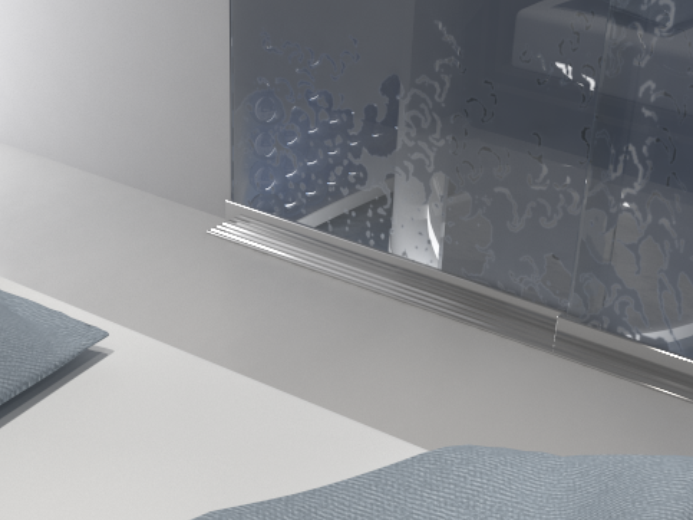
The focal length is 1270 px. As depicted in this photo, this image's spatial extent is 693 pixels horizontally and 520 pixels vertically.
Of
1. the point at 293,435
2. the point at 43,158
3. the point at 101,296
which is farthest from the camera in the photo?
the point at 43,158

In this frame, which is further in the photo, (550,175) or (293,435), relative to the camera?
(550,175)

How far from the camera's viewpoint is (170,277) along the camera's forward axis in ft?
10.6

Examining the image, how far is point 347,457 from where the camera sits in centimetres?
182

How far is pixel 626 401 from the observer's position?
278 centimetres

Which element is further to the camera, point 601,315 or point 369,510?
point 601,315

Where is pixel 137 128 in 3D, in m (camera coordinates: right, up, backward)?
(-0.59, 0.37, -3.63)

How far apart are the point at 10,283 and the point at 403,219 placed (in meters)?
1.17

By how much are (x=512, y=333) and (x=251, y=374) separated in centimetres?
64

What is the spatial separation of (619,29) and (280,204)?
1.10 meters

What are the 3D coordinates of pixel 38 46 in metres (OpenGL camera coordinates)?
(-0.89, 0.61, -3.74)

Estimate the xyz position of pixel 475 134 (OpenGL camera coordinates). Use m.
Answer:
(0.30, 0.29, -2.96)

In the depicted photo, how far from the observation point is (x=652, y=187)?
2.72 m

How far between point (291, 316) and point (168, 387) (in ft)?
3.63

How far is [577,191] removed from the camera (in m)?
2.86

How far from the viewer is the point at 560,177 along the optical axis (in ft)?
9.42

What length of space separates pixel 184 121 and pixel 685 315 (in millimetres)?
1483

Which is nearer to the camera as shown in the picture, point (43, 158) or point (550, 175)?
point (550, 175)

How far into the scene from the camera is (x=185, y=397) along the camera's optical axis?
1.95m

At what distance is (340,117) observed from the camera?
3.17 m

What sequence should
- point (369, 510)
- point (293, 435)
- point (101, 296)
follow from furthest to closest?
point (101, 296)
point (293, 435)
point (369, 510)

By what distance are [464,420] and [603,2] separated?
925 mm

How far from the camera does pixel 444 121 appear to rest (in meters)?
3.00
